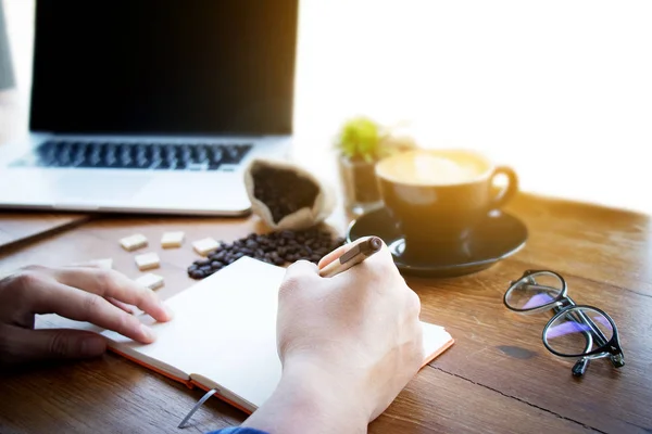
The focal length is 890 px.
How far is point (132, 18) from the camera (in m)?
1.006
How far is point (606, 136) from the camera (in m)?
0.824
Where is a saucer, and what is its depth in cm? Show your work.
Position in the image: (477, 247)
Endpoints: (347, 239), (523, 245)
Apparent size = √((523 - 347)² + (245 - 239)²) = 176 px
Actual size ≈ 15.2 cm
Distance from the camera = focal length × actual size / apparent size = 890 × 15.2 / 176 = 76.9 cm
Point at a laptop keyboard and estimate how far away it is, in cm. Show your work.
Position in the image: (136, 155)
Endpoints: (14, 164), (245, 155)
Apparent size = √((245 - 14)² + (164 - 155)²) = 231 px
Actual size ≈ 25.0 cm
Distance from the camera = focal length × actual size / apparent size = 890 × 25.0 / 231 = 96.3 cm
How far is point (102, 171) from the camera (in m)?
0.931
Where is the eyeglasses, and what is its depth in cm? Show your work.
Position in the image: (566, 320)
Endpoints: (516, 280), (622, 366)
Apparent size = √((622 - 516)² + (366 - 280)²) = 136 px
Actual size ≈ 10.0 cm
Distance from the camera = focal length × actual size / apparent size = 890 × 10.0 / 136 = 65.4 cm
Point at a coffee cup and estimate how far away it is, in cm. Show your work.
Position in the image: (441, 198)
Endpoints: (387, 208), (517, 182)
Apparent size = √((517 - 387)² + (208 - 182)²) = 133 px
Actual size ≈ 11.3 cm
Distance from the camera = focal length × actual size / apparent size = 890 × 11.3 / 133 = 75.6 cm
